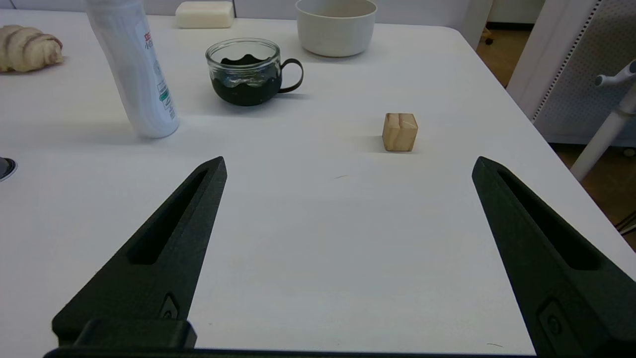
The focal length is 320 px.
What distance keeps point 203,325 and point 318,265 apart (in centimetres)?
7.5

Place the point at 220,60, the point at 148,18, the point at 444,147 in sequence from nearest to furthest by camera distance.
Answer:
the point at 444,147 → the point at 220,60 → the point at 148,18

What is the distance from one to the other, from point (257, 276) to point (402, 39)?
0.491 metres

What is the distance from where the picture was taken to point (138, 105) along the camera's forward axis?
27.8 cm

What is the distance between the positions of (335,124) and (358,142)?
3.8 centimetres

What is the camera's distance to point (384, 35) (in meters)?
0.560

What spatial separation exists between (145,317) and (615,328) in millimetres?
95

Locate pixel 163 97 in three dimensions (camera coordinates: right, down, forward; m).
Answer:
(-0.141, -0.076, 0.288)

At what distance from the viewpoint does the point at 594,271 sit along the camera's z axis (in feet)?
0.248

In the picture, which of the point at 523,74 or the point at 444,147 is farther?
the point at 523,74

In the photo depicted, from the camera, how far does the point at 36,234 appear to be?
0.718ft

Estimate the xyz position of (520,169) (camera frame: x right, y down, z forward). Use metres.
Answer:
(0.182, -0.013, 0.292)

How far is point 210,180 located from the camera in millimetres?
107

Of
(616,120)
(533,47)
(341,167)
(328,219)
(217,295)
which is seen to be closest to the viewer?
(217,295)

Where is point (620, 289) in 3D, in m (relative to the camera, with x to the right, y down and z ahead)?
(0.067, 0.024, 0.072)

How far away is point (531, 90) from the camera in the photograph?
156.7 centimetres

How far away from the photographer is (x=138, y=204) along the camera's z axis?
24.3 centimetres

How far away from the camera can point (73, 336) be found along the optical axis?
6.2cm

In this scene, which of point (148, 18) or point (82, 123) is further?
point (148, 18)

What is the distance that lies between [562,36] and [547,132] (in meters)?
0.449

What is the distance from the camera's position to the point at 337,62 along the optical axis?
1.510 feet

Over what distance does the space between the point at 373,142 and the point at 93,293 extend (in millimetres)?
272
